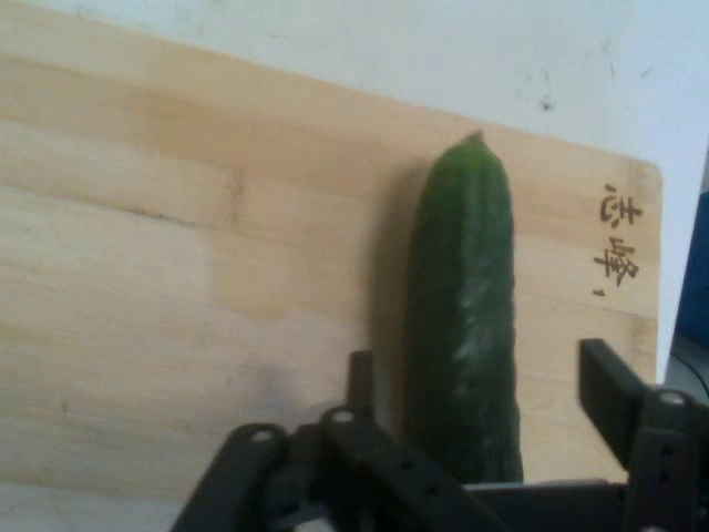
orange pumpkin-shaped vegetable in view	No.
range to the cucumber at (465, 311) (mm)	212
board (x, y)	(167, 278)
